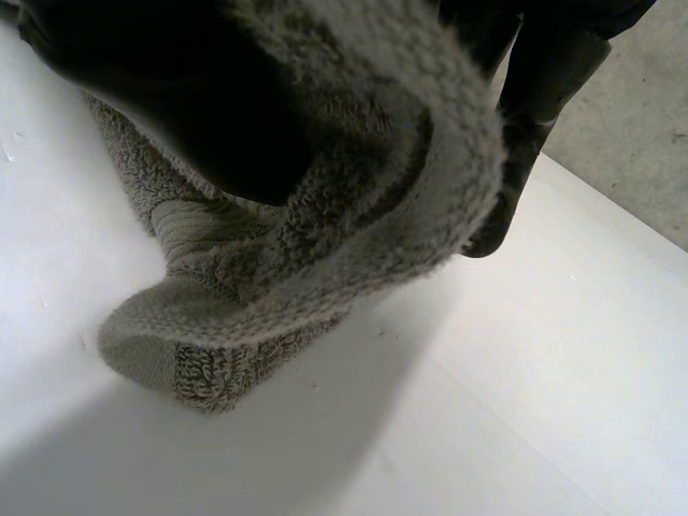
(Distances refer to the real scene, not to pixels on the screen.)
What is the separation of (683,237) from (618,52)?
0.26 m

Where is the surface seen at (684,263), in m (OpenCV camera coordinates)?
(0.423, 0.012, 0.516)

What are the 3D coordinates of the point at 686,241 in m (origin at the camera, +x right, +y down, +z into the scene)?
(0.468, -0.018, 0.567)

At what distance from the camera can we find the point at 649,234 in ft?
1.79

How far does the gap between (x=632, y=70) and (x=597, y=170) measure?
0.13m

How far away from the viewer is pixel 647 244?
51.2cm

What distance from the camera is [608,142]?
22.65 inches

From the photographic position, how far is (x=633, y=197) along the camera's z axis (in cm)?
58.2

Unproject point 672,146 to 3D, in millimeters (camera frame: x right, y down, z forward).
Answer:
(429, -139, 542)

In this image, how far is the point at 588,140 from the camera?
588mm

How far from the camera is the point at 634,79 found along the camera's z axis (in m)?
0.54

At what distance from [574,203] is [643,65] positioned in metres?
0.20

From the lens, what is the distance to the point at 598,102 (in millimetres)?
567

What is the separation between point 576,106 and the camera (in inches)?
22.85

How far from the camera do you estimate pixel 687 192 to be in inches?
21.65
